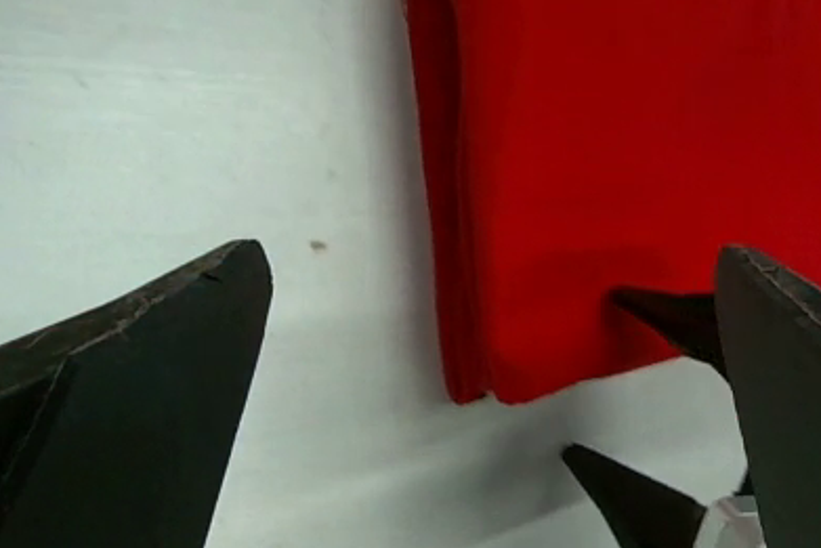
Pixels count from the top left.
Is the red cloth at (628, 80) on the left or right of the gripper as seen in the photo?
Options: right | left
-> right
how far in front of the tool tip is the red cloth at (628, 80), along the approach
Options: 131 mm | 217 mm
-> 217 mm
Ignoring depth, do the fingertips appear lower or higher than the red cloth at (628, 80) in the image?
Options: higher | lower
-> lower
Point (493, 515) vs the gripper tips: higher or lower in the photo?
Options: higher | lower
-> lower
